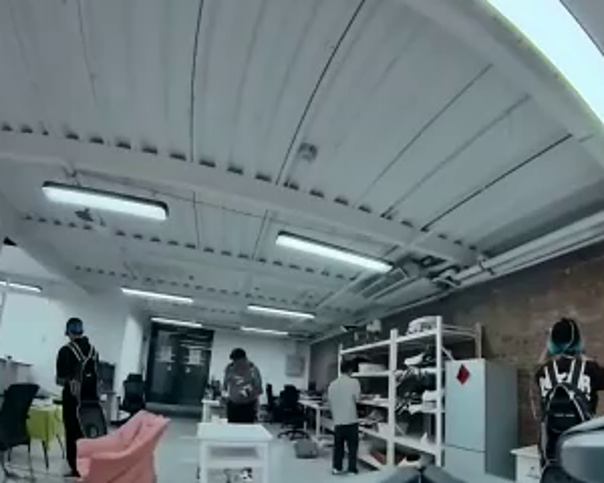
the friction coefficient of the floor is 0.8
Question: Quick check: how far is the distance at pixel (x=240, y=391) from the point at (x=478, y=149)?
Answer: Estimated: 3.61 m.

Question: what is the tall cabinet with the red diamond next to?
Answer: it's next to the white shelving unit.

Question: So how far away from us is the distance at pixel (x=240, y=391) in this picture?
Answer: The distance at pixel (x=240, y=391) sits about 3.60 m away.

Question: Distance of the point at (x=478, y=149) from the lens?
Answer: The point at (x=478, y=149) sits about 1.96 m away.

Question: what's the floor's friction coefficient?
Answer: 0.8

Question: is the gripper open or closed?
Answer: can't tell, the jaws aren't clearly visible

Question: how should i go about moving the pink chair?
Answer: grip it firmly by a solid part and move it slowly, keeping clear of the people nearby.

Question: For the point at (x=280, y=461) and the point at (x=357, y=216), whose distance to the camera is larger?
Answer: The point at (x=280, y=461) is further.

